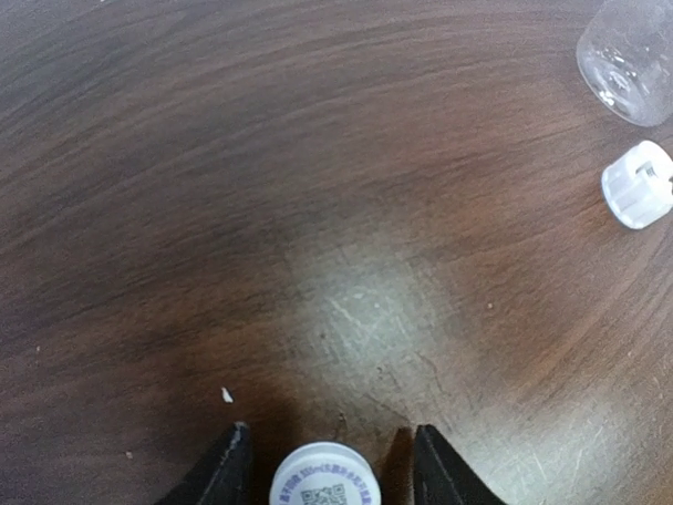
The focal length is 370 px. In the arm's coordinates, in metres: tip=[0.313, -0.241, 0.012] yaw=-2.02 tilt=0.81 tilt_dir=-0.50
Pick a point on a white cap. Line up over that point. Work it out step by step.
White cap: pixel (322, 472)
Going straight down, the gripper lands at: (332, 443)
Error right in the picture ~ -0.003 m
Error up in the picture ~ -0.007 m
Picture right, in the arm's axes = (cos(yaw), sin(yaw)) = (cos(-2.02), sin(-2.02)) = (-0.434, -0.901)
Picture up, in the arm's axes = (-sin(yaw), cos(yaw)) = (0.901, -0.434)
Move = error right * picture right + error up * picture up = -0.003 * (-0.434, -0.901) + (-0.007) * (0.901, -0.434) = (-0.005, 0.006) m
Target = tip + move = (0.313, -0.241) + (-0.005, 0.006) = (0.308, -0.235) m
Length of the move = sqrt((-0.005)**2 + 0.006**2) = 0.008 m
Lined up before moving (within 0.02 m)? 0.008 < 0.02, so yes
